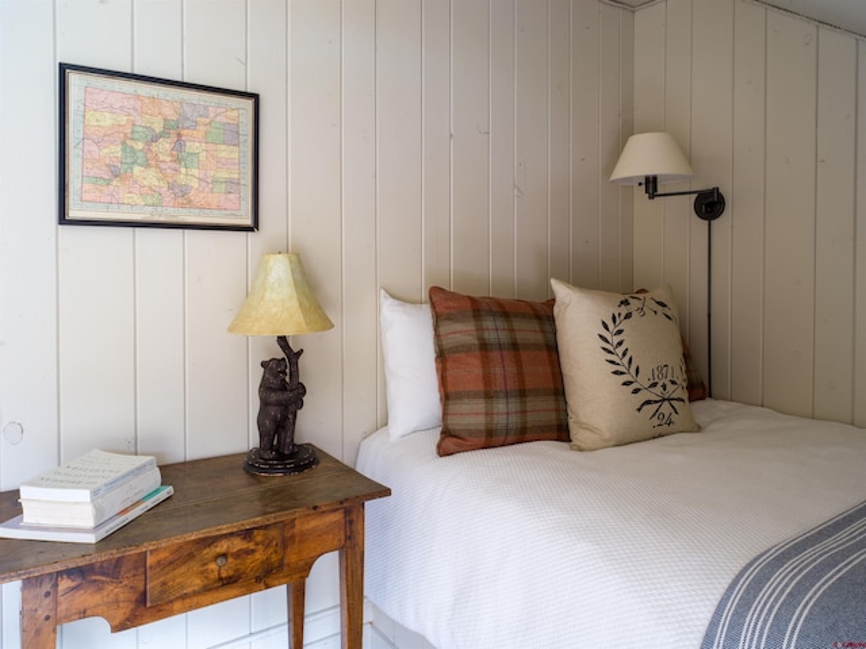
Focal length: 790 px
### Need depth of the table lamp at 280,377 from the camera.
1.97 meters.

### Need depth of point 460,26 from the camera.
2.49 meters.

### Need depth of the cream accent pillow at 621,365 from the camera.
2.11 meters.

### Need depth of the plaid throw pillow at 497,372 from the camera.
2.10 meters.

